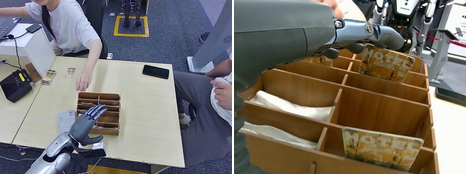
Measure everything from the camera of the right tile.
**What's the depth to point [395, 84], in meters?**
0.193

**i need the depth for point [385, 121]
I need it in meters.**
0.192

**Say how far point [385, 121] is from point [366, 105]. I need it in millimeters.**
29

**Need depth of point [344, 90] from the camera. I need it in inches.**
7.3

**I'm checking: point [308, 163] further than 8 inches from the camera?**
No

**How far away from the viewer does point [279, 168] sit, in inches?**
5.6

